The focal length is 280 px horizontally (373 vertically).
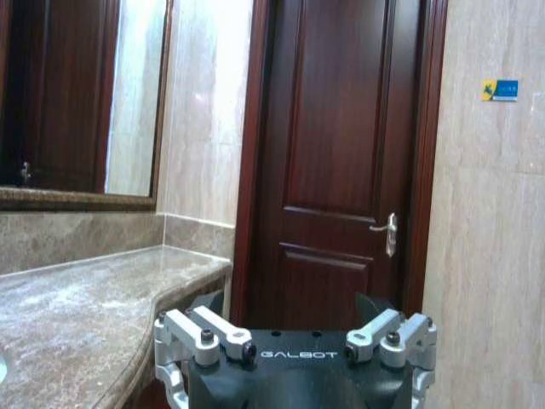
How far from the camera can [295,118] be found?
1363 mm

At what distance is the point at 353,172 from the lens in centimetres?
130.3

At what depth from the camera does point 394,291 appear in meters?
1.251

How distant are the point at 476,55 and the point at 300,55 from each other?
29.57 inches

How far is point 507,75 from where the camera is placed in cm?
111.3

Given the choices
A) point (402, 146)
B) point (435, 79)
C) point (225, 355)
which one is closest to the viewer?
point (225, 355)

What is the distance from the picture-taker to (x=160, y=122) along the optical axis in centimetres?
125.9

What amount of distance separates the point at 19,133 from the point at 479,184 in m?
2.413

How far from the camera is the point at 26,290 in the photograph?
2.113 ft

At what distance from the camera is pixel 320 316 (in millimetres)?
1308

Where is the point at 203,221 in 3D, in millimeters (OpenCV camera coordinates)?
(-354, 49, 1318)

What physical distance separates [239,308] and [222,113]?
0.697 metres

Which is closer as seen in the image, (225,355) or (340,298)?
(225,355)

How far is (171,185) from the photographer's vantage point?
137.2cm

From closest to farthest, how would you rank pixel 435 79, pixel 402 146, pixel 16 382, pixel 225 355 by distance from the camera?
pixel 225 355, pixel 16 382, pixel 435 79, pixel 402 146

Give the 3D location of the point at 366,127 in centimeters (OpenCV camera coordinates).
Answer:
(41.7, -28.3, 129.8)

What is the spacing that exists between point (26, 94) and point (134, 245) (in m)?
1.166

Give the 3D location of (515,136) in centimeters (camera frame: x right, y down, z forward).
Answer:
(94.7, -21.1, 110.0)

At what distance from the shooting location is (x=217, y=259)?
1264 millimetres

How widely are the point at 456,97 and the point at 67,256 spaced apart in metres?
1.513

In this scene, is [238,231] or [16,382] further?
[238,231]

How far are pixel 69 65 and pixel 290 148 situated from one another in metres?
1.342
